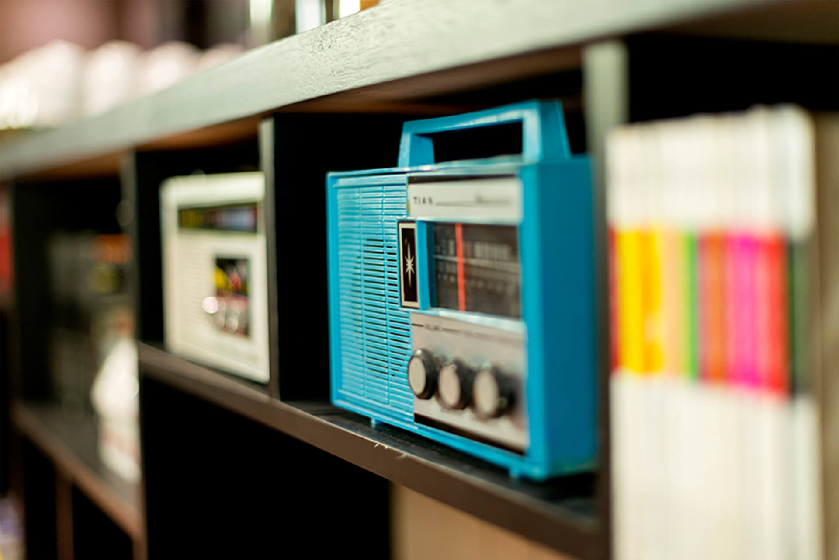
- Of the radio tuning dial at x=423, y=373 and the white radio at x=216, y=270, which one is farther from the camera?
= white radio
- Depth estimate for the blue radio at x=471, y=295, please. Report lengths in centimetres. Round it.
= 74
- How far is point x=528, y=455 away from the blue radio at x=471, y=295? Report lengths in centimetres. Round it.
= 10
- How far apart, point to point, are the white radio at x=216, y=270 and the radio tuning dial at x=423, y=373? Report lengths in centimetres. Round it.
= 38
